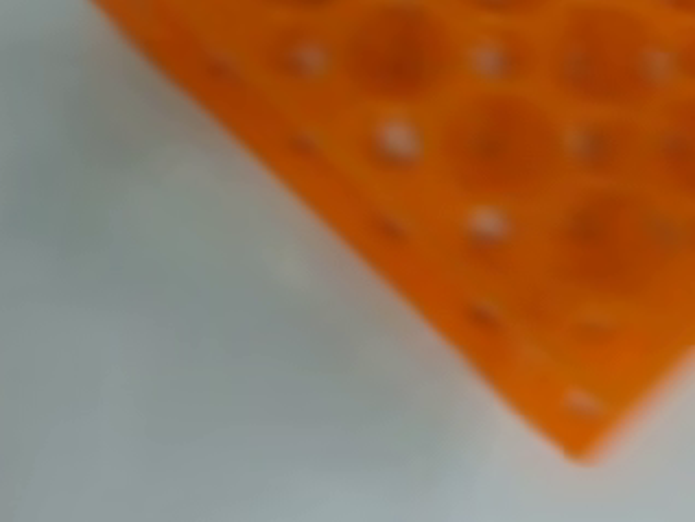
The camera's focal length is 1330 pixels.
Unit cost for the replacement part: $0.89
I'd like the distance from the camera to the surface at (540, 381). Roughly is fine. Tell me briefly.
Answer: It's 0.34 metres away.
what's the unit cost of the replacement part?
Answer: The replacement part costs $0.89 per unit.
Let me know the depth of the surface at (689, 114). Roughly is fine. Tell me briefly.
Answer: That's 0.32 metres.
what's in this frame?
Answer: A blurry close-up of the corner of an orange object with rows of round holes or dimples, against a plain pale grey surface.
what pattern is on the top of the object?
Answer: Rows of round holes or dimples
How far is the surface at (689, 114) from the point seen at (556, 86)? Roughly is fine. Tell me briefly.
Answer: About 0.03 metres.
Range to the point seen at (556, 86)? Roughly is fine. Tell me briefly.
Answer: It's 0.33 metres away.
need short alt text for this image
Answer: Blurry corner of an orange, dimpled object on a pale grey background.
